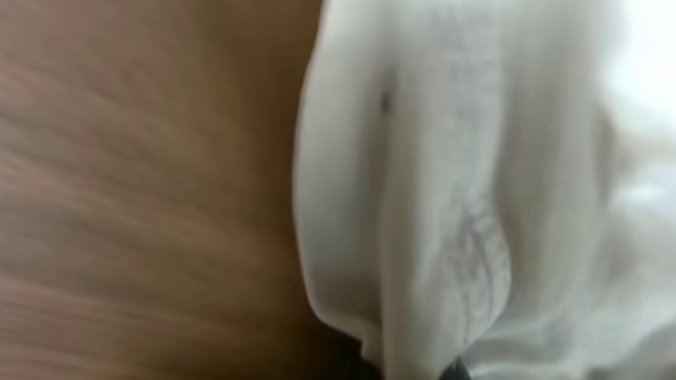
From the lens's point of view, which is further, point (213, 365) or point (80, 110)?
point (213, 365)

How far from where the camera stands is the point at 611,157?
0.315ft

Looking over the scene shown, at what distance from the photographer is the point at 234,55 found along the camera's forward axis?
3.78 inches

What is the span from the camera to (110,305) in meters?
0.112

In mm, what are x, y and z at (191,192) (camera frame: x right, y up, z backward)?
(-24, 0, -106)

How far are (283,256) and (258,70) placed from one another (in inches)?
1.41

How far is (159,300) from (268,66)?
47 mm

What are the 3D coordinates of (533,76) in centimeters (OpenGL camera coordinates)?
(3.0, 1.7, -9.0)

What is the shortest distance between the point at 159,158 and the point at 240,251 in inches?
0.87

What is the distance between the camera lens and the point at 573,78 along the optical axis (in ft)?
0.298

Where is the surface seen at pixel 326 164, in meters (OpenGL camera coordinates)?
(-0.001, 0.004, -0.090)

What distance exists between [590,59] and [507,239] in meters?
0.031

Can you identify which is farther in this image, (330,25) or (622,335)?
(622,335)

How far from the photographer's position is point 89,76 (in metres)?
0.095

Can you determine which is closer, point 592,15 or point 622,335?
point 592,15

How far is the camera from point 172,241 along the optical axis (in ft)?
0.358

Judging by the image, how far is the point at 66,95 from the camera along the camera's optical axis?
3.75 inches

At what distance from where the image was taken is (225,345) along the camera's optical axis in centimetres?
12.1

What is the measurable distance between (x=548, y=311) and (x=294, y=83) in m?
0.058

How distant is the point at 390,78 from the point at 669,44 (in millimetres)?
46

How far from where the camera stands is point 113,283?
0.362 ft
